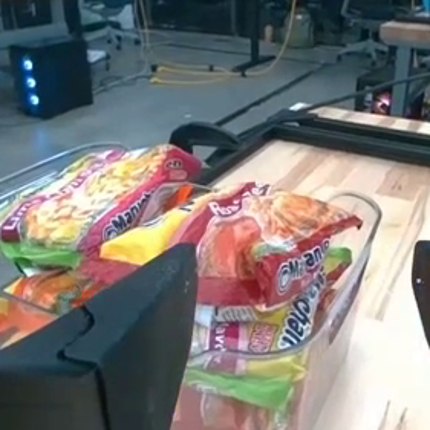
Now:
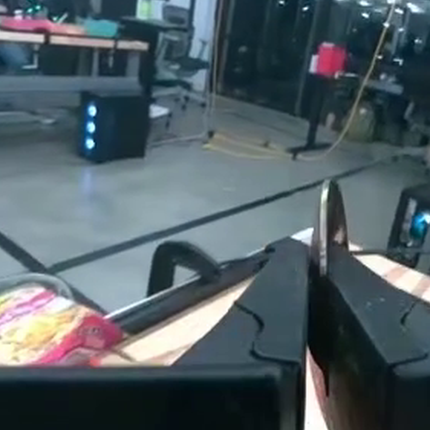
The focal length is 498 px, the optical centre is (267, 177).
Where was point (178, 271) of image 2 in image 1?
[197, 151]
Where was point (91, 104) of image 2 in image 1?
[25, 58]
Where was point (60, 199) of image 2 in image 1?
[20, 160]
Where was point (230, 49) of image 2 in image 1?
out of view
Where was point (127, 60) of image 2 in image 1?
[50, 5]
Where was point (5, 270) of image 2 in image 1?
out of view
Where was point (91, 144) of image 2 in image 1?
[35, 100]
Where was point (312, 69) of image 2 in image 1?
out of view
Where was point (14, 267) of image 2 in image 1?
out of view
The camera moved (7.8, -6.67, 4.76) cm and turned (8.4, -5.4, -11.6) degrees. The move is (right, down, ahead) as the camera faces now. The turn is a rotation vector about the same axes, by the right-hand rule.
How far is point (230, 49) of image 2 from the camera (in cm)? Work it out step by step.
Match in image 1: out of view, so can't triangulate
Depth ≈ 580.7 cm
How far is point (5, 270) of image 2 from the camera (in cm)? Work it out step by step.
Match in image 1: out of view, so can't triangulate
Depth ≈ 213.5 cm
